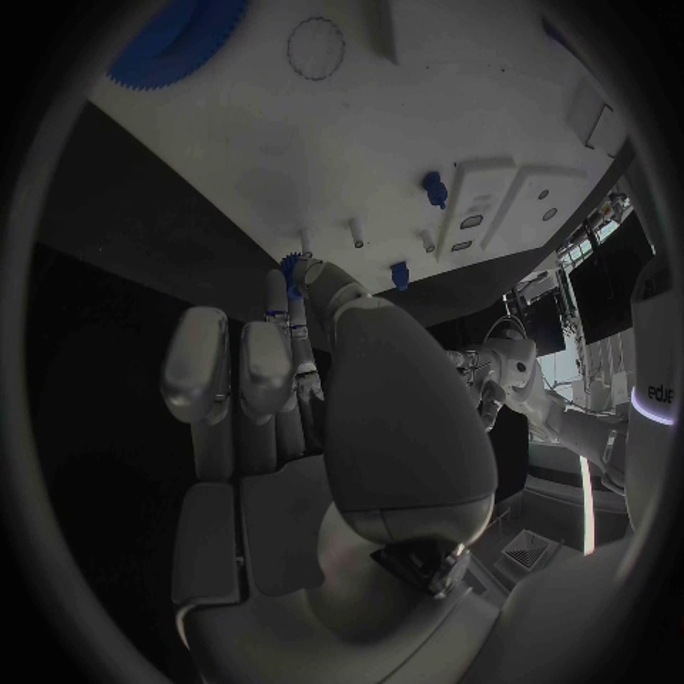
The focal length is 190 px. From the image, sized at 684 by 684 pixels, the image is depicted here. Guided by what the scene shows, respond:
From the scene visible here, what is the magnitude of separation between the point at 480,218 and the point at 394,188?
0.097 meters

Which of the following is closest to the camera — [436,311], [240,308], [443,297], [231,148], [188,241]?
[231,148]

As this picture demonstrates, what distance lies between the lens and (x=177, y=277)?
0.469 ft

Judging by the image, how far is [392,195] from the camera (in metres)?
0.122

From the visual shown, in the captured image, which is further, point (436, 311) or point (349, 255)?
point (436, 311)

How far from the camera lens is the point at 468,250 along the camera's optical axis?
19.2cm

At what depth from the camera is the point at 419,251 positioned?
0.194 metres

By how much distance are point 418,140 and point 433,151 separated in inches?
0.58

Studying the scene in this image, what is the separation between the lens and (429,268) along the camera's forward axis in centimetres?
23.2

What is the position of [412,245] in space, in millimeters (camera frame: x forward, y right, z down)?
(183, 78, -81)

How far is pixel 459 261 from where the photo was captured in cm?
22.0

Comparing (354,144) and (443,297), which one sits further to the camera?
(443,297)

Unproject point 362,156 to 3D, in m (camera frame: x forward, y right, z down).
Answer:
(0.091, 0.014, -0.087)

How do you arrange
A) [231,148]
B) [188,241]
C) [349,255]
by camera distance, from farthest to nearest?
[349,255] > [188,241] > [231,148]

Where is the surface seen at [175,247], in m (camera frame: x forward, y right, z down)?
(0.113, -0.130, -0.061)

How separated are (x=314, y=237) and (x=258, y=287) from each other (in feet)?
0.299

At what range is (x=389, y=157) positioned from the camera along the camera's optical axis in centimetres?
9.3

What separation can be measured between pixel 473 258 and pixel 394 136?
210 millimetres

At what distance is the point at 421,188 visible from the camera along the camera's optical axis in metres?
0.117

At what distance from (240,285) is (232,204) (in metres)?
0.102

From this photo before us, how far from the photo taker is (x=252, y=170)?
84mm

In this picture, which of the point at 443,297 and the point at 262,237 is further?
the point at 443,297

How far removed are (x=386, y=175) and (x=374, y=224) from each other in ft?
0.140
